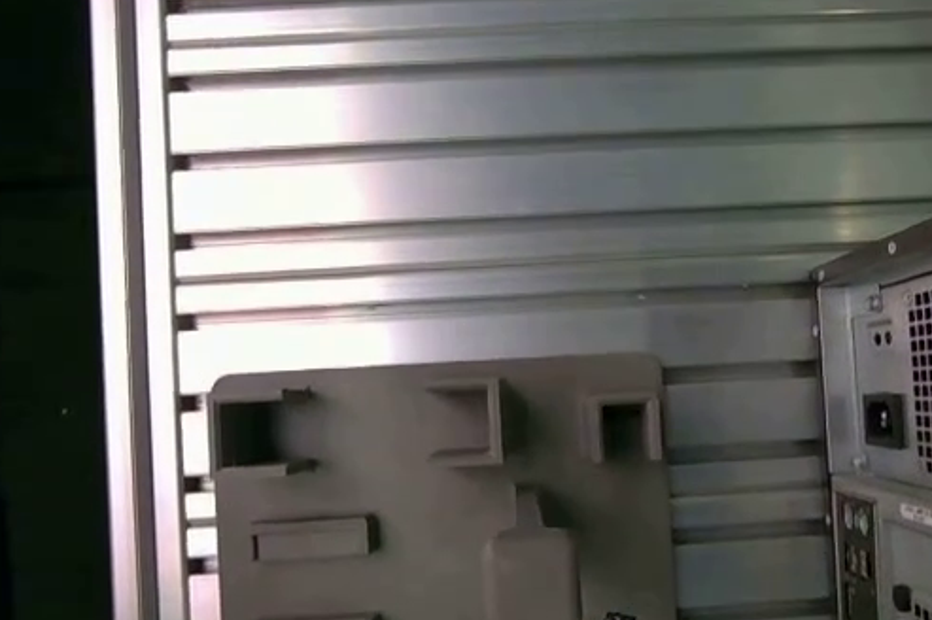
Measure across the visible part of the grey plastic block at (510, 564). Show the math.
Physical span ≈ 21.7 cm
Endpoints: (220, 581), (671, 555)
Span in pixels = √((671 - 220)² + (581 - 555)²) = 452 px
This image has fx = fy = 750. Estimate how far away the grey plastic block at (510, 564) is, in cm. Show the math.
Depth = focal length · physical span / span in pixels = 750 · 21.7 / 452 = 36.0 cm
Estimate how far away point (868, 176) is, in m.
0.379
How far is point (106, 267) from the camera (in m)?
0.367
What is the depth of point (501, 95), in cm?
37.5
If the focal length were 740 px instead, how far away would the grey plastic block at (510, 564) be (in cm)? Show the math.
Depth = focal length · physical span / span in pixels = 740 · 21.7 / 452 = 35.5 cm
